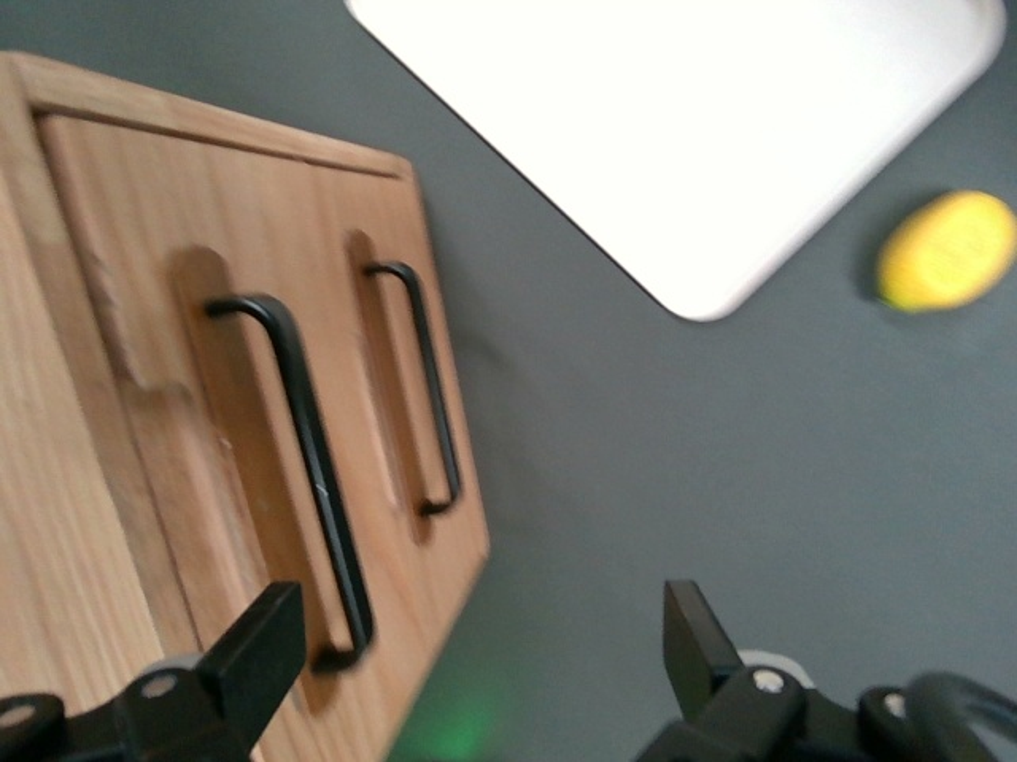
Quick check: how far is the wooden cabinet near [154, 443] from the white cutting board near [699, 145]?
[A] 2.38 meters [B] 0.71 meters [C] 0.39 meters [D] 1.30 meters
[C] 0.39 meters
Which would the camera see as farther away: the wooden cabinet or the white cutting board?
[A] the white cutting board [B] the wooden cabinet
[A] the white cutting board
